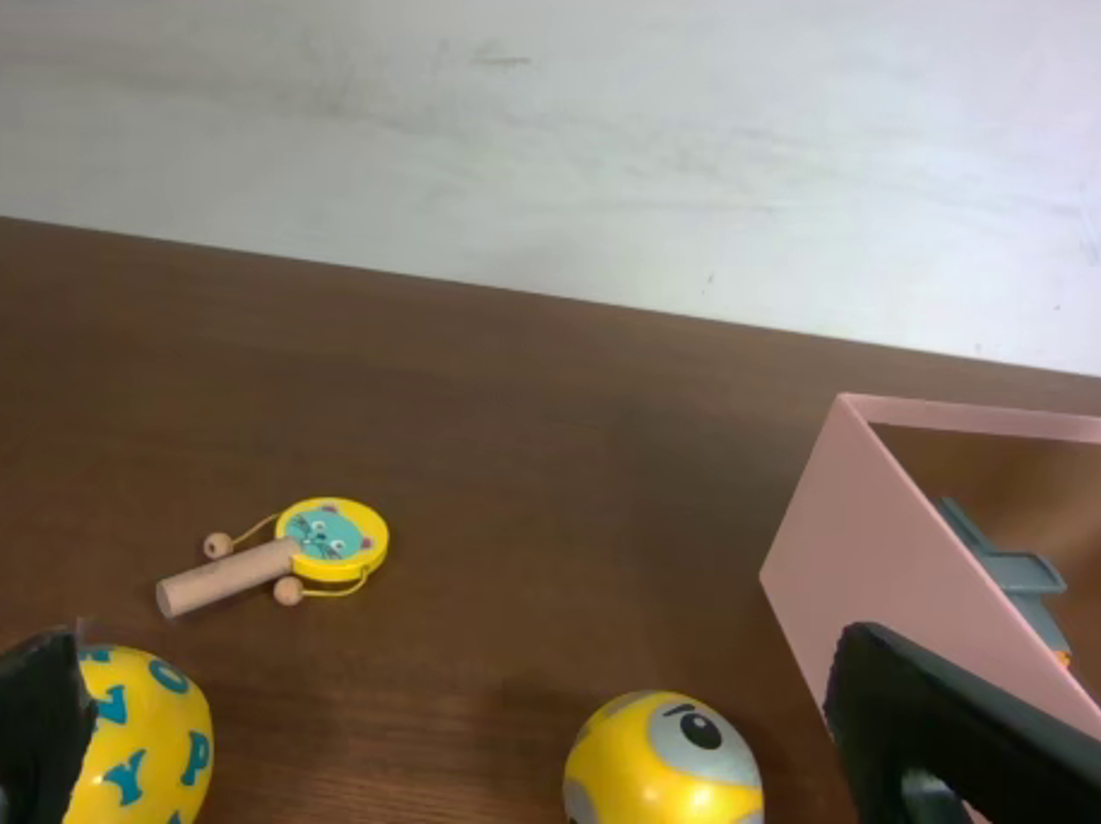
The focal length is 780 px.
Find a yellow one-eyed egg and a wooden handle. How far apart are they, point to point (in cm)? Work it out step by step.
Yellow one-eyed egg: pixel (659, 765), depth ≈ 21.6 cm
Wooden handle: pixel (219, 580), depth ≈ 30.7 cm
Gap across the image ≈ 15.4 cm
Depth gap = 30.7 − 21.6 = 9.1 cm
Distance = √(gap across the image² + depth gap²) = √(15.4² + 9.1²) = 17.9 cm
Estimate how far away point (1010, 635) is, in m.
0.22
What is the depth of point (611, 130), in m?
0.56
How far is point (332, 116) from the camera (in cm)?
57.0
